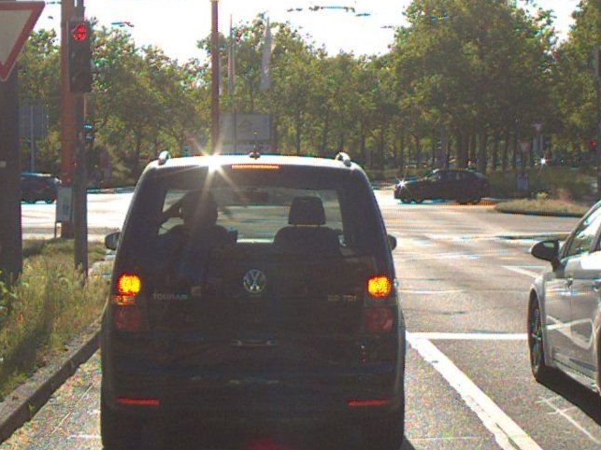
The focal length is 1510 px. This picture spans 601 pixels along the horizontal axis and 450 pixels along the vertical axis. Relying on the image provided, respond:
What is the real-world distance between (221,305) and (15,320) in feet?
19.8

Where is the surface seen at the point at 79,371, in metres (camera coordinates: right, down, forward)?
(-1.72, 1.08, 11.76)

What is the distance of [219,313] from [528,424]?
9.22 feet

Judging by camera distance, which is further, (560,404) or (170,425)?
(560,404)

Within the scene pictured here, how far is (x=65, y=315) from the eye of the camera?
13.8m

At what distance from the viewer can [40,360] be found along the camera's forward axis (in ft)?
36.6

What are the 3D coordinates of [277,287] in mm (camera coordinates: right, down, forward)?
(-123, 310, 7966)

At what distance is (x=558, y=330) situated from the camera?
11183 millimetres

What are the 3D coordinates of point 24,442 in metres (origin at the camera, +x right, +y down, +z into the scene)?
(-1.56, 1.18, 8.55)

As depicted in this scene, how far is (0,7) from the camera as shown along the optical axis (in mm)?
14347

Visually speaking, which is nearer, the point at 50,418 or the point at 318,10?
the point at 50,418

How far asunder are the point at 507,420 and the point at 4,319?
4.56 meters

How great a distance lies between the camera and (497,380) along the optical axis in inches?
456

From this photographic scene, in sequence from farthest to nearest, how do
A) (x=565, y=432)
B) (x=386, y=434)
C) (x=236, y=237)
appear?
1. (x=236, y=237)
2. (x=565, y=432)
3. (x=386, y=434)

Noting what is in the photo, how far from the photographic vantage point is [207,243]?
9681 mm

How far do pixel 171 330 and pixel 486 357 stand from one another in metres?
5.75

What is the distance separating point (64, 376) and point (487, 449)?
141 inches

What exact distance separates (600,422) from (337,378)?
93.2 inches

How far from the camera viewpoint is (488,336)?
14.7 meters

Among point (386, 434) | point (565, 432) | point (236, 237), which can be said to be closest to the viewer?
point (386, 434)

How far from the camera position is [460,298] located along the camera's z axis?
19.5 m

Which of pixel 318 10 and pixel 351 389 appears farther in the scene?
pixel 318 10

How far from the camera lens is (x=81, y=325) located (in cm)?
1373
